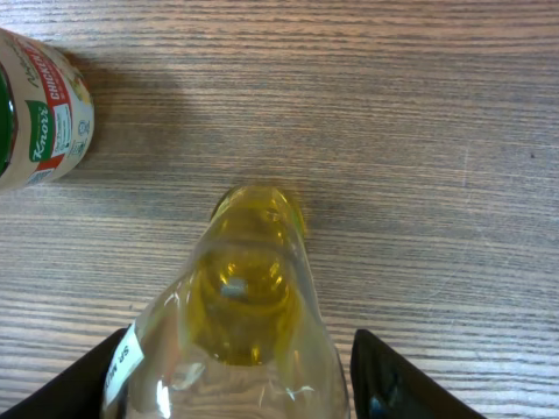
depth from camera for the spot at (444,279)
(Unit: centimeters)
approx. 19.4 cm
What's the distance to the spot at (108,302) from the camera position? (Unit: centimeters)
approx. 19.8 cm
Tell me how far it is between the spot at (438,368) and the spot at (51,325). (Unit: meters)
approx. 0.212 m
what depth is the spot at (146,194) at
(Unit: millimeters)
approx. 185 mm
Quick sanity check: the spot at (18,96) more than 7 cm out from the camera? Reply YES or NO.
YES
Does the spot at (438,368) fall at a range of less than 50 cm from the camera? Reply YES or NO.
YES
